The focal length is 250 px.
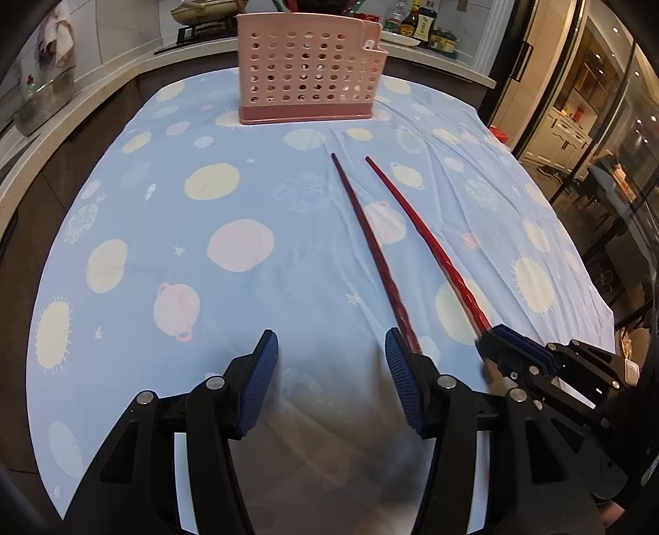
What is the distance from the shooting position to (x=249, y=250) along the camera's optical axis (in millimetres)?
170

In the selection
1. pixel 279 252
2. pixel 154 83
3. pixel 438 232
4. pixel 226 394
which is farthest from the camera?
pixel 154 83

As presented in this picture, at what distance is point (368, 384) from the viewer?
0.438 ft

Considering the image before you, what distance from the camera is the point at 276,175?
215 mm

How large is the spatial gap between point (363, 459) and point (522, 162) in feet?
10.007

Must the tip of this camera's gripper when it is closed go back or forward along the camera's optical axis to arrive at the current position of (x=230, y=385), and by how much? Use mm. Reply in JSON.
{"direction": "back", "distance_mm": 53}

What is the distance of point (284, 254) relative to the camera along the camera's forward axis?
0.565ft

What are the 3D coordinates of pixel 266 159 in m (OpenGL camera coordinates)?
(-0.062, 0.106, -0.227)

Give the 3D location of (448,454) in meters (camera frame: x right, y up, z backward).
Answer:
(0.030, -0.048, -0.046)

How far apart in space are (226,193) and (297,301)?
11.6 centimetres

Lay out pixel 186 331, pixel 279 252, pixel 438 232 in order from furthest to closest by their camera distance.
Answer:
pixel 438 232 → pixel 279 252 → pixel 186 331

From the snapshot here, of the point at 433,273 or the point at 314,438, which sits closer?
the point at 314,438

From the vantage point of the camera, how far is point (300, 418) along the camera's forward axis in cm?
11.9

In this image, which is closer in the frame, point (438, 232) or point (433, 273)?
point (433, 273)

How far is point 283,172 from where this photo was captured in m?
0.219

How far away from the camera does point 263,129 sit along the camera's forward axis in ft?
0.858

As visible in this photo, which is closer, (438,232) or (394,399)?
(394,399)

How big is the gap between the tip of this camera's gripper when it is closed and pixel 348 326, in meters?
0.024

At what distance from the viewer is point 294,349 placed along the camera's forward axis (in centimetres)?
14.0

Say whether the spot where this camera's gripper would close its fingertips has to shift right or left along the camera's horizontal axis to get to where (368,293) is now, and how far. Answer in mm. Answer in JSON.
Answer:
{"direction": "right", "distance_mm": 25}

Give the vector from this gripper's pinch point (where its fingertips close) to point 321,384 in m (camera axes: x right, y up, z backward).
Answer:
(-0.004, -0.031, 0.000)

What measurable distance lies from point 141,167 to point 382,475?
345mm

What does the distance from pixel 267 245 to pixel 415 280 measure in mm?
109

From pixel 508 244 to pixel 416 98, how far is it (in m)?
0.368

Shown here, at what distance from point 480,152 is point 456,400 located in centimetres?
38.7

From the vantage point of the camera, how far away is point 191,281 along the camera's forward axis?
0.499 ft

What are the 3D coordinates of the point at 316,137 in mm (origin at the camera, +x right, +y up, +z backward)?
(-15, 146, -259)
